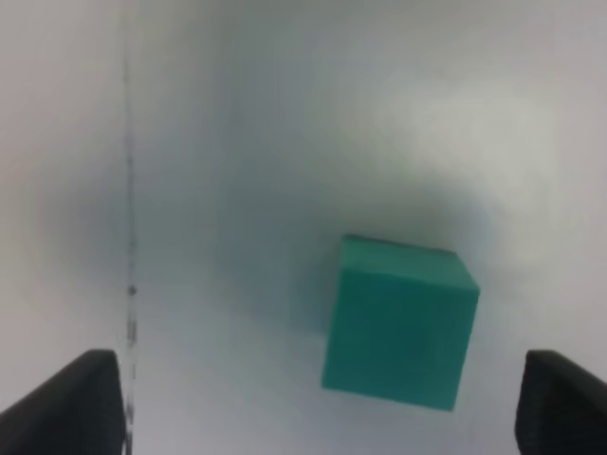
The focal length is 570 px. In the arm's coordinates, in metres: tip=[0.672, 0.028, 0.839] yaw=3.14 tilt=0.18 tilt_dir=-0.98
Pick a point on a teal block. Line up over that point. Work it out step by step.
Teal block: at (405, 307)
Going straight down, the gripper lands at: (336, 285)
Error right in the image ≈ 0.021 m
Error up in the image ≈ -0.006 m
Image right, in the arm's axes = (cos(yaw), sin(yaw)) = (cos(3.14), sin(3.14)) = (-1.000, 0.002)
Image up, in the arm's axes = (-sin(yaw), cos(yaw)) = (-0.002, -1.000)
Move = error right × image right + error up × image up = 0.021 × (-1.000, 0.002) + (-0.006) × (-0.002, -1.000) = (-0.021, 0.006) m
New position = tip + move = (0.672, 0.028) + (-0.021, 0.006) = (0.651, 0.034) m
Distance to move = √((-0.021)² + 0.006²) = 0.022 m
Lined up before moving (within 0.02 m)? 0.022 ≥ 0.02, so no
